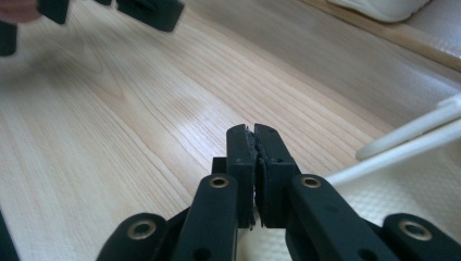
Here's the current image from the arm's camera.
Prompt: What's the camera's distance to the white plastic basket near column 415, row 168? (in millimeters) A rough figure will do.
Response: 156 millimetres

